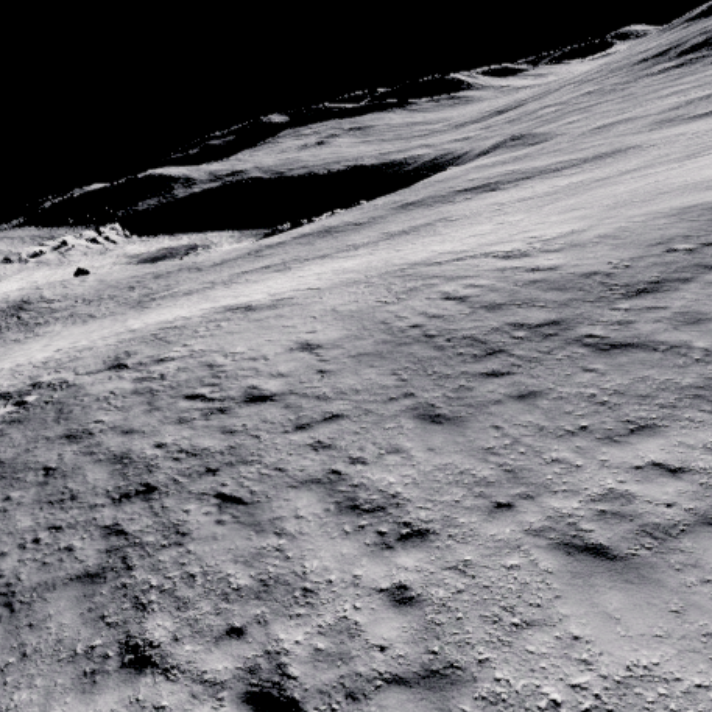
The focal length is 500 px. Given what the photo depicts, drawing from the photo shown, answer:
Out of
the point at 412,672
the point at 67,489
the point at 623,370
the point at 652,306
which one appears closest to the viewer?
the point at 412,672

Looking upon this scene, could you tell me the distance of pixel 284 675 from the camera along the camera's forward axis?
5.58 metres

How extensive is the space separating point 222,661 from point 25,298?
2830 inches

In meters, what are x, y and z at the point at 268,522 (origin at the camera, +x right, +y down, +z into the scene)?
(-1.47, 2.80, 8.15)

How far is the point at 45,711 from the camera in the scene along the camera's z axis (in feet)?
19.5

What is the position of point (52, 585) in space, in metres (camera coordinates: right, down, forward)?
(-5.10, 3.85, 8.03)

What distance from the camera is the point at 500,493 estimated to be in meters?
7.49

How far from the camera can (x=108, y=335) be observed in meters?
27.3

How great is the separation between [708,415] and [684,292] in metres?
5.25

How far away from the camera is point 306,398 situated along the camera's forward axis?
1198cm

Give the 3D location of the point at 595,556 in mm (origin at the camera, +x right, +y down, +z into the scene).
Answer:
(2932, 2477, 6020)

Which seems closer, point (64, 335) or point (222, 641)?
point (222, 641)

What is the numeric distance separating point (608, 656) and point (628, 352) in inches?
268

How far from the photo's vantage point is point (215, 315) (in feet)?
76.9

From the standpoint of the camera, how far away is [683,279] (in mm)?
12688

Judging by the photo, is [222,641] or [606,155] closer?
[222,641]

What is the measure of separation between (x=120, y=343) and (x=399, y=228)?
28.1 metres

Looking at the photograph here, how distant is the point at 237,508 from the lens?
869 centimetres

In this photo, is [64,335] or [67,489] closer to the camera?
[67,489]

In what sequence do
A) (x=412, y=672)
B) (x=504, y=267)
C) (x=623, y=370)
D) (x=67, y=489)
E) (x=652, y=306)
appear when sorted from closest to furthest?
(x=412, y=672)
(x=623, y=370)
(x=67, y=489)
(x=652, y=306)
(x=504, y=267)

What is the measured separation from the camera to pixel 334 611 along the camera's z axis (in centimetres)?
625

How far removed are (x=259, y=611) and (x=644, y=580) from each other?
4.78m

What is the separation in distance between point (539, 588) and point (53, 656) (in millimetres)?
6653
